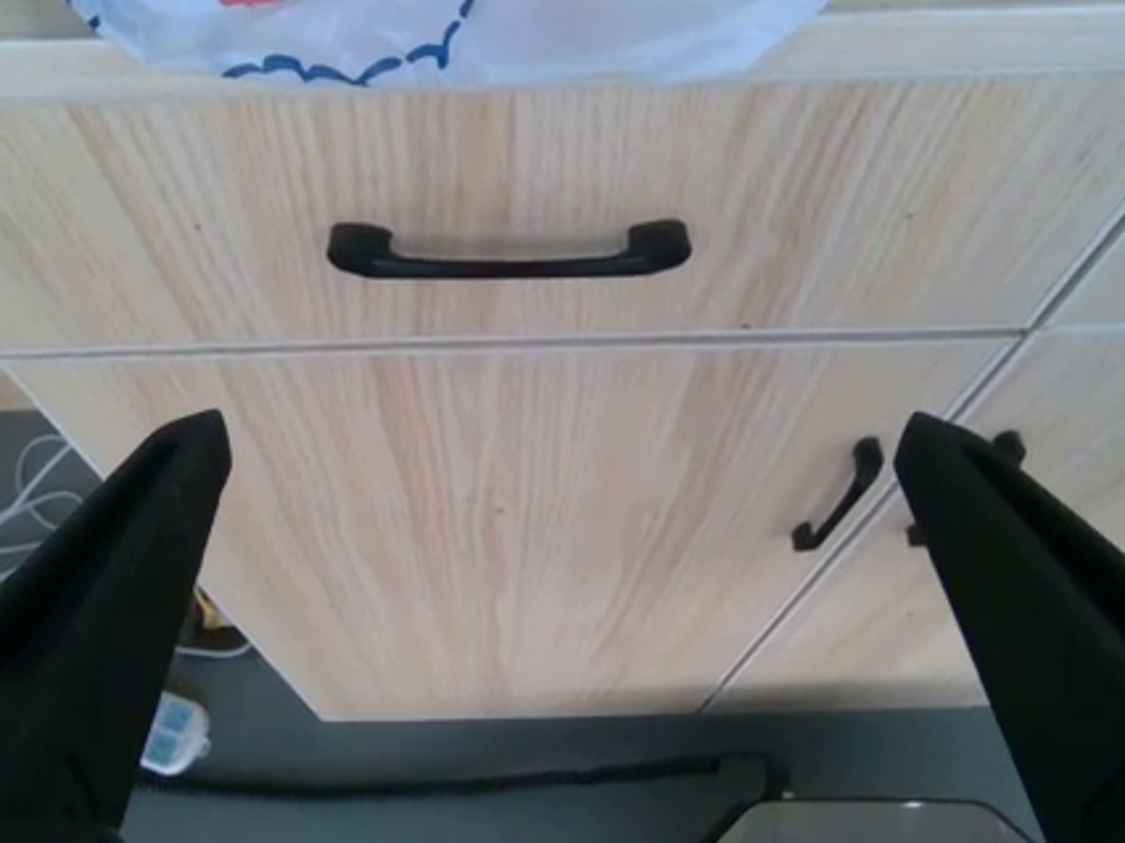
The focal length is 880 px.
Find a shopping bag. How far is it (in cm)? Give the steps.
Location: (429, 22)
Edges: (99, 34), (788, 34)
Size in pixels = 788 − 99 = 689 px
Actual size ≈ 16.7 cm
Distance from the camera = focal length × actual size / size in pixels = 880 × 16.7 / 689 = 21.3 cm
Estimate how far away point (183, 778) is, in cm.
100.5
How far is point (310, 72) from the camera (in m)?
0.22
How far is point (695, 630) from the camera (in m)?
0.73
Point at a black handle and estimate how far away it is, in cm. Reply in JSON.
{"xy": [508, 268], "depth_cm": 31.2}
